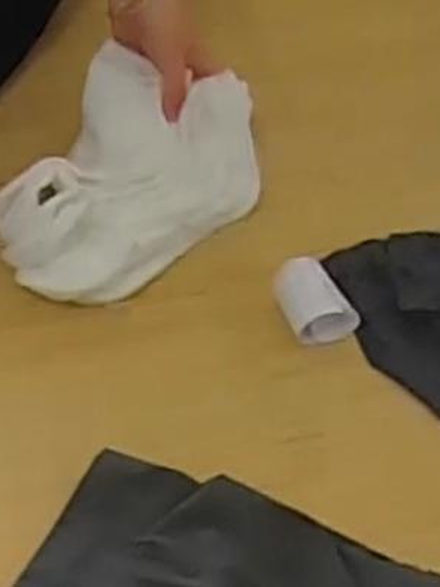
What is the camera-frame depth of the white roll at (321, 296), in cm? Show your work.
Edges: (285, 262), (342, 339)
Physical span across the line of sight ≈ 7.3 cm
Span in the image = sqrt((342 - 285)^2 + (339 - 262)^2) = 96 px
Focal length ≈ 1070 px
Distance = focal length * physical span / span in the image = 1070 * 7.3 / 96 = 81.4 cm
